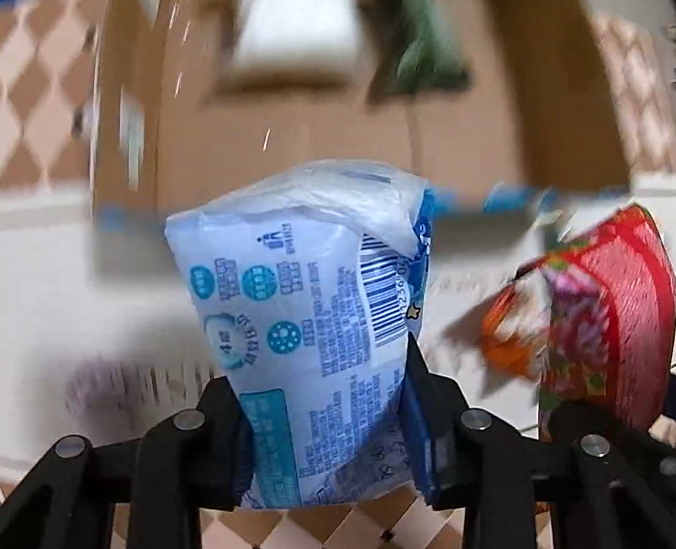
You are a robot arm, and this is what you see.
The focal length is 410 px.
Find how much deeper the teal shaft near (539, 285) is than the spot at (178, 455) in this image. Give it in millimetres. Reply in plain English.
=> I can't spot any teal shaft.
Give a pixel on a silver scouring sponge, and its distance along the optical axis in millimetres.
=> I don't see any silver scouring sponge in this image.
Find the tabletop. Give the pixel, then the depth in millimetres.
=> (14, 290), 249 millimeters
